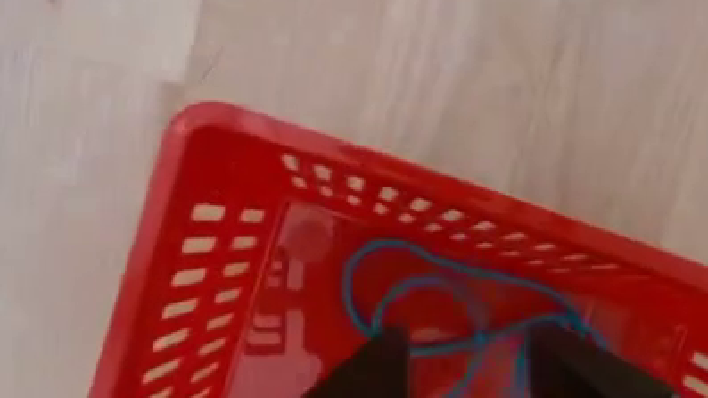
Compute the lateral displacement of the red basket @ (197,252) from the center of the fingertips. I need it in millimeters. Left 55 millimeters
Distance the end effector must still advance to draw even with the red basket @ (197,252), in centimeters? 1.6 centimeters
